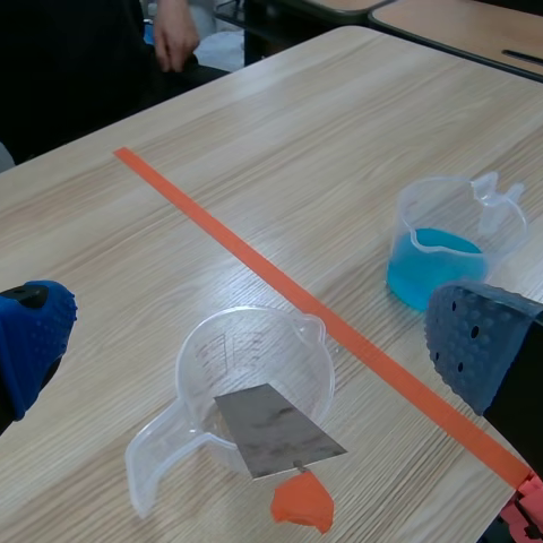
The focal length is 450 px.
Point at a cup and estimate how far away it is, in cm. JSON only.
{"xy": [246, 347], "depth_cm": 31.5}
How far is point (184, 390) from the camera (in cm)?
25.7
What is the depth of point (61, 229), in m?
0.48
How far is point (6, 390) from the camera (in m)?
0.09
